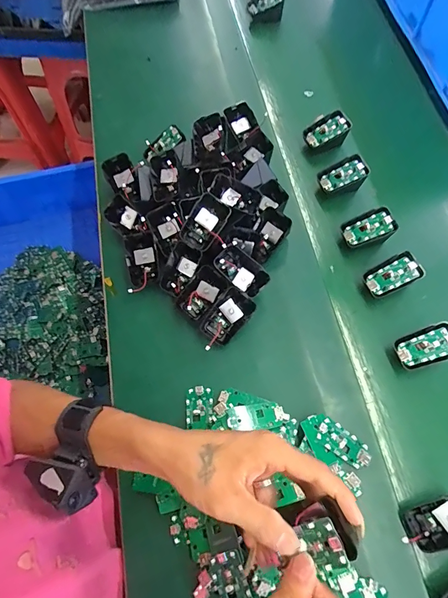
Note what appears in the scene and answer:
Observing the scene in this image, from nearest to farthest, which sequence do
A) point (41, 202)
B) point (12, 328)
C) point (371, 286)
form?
point (371, 286) → point (12, 328) → point (41, 202)

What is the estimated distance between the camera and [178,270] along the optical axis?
1.628ft

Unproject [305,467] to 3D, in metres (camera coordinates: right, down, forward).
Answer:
(0.059, 0.122, 0.257)

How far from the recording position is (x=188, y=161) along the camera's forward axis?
21.87 inches

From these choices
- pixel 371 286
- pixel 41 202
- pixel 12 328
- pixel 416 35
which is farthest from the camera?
pixel 41 202

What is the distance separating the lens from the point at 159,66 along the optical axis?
0.73 meters

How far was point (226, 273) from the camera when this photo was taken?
47.2 centimetres

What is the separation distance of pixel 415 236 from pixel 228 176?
0.61 metres

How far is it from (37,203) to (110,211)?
0.60 m

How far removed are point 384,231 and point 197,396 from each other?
1.102 feet

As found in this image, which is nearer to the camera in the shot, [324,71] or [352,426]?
[352,426]

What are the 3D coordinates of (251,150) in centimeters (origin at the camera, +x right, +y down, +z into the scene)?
(4.3, -22.5, 57.6)

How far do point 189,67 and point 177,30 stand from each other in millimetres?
70

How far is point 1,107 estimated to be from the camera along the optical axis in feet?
5.46

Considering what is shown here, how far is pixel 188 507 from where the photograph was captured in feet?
1.25

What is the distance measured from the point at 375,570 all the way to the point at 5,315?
35.18 inches

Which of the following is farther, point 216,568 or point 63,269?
point 63,269

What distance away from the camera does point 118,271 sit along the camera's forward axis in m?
0.52

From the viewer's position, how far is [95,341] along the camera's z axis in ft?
2.72

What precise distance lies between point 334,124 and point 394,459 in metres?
0.50

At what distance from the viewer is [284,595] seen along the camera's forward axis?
0.784ft

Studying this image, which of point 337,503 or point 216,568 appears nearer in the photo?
point 337,503

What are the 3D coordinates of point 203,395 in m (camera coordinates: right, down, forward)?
(-0.025, 0.117, 0.434)
